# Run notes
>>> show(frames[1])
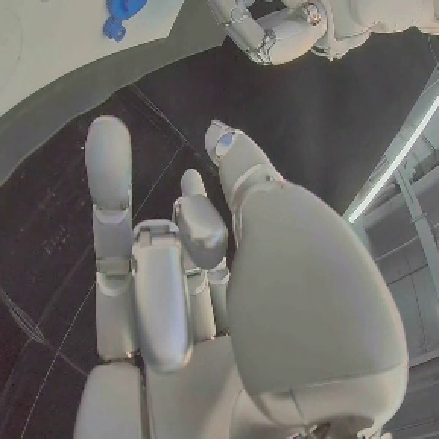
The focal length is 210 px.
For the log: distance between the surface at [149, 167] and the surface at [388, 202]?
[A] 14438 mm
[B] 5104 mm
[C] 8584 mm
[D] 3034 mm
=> [D] 3034 mm
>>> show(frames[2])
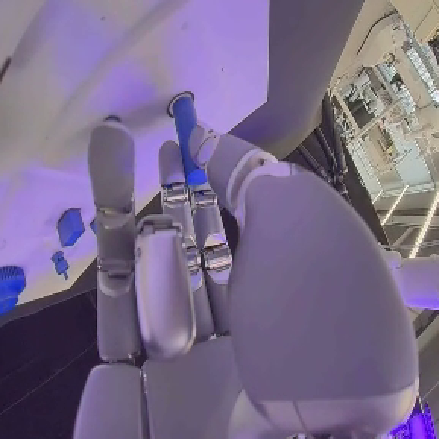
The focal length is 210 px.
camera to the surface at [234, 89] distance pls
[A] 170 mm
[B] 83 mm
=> [A] 170 mm
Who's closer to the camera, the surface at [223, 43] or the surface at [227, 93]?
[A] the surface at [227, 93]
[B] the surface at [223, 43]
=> [B] the surface at [223, 43]
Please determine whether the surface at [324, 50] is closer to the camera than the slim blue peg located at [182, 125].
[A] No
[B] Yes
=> [A] No
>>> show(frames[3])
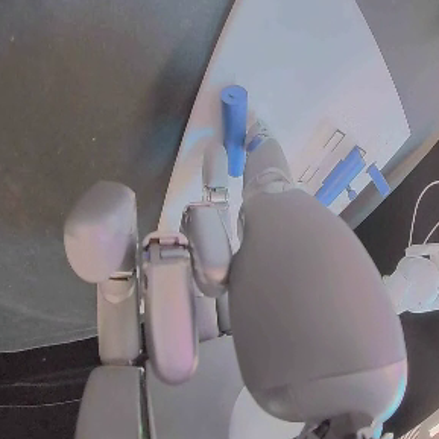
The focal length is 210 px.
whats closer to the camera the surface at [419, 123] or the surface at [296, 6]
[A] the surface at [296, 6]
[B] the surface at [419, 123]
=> [A] the surface at [296, 6]
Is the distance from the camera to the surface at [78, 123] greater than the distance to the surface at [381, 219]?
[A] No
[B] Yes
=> [A] No
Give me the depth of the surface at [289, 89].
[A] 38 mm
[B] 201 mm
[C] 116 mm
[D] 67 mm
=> [C] 116 mm
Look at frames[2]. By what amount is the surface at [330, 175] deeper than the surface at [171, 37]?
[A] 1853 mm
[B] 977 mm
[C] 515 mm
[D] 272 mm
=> [C] 515 mm
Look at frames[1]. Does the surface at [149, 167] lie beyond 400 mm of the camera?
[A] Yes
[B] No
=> [A] Yes
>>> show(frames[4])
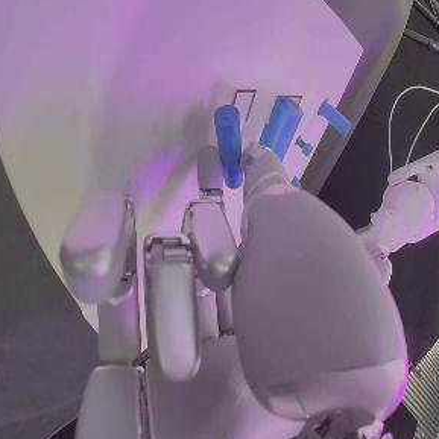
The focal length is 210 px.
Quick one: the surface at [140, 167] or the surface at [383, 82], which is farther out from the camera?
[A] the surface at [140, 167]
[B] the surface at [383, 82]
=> [B] the surface at [383, 82]
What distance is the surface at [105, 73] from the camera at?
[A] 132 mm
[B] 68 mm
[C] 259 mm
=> [B] 68 mm
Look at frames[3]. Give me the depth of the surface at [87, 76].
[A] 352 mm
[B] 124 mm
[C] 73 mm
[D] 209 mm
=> [C] 73 mm
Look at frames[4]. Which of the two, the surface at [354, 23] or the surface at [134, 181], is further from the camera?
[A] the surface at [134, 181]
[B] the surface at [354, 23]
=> [B] the surface at [354, 23]
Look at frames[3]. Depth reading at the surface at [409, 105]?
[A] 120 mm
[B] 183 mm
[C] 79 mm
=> [B] 183 mm
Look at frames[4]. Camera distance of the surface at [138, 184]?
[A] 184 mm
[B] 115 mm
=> [B] 115 mm
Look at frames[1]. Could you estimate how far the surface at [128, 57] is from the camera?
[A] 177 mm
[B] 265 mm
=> [B] 265 mm
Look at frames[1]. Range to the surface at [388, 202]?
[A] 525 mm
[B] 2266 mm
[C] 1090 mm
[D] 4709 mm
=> [B] 2266 mm
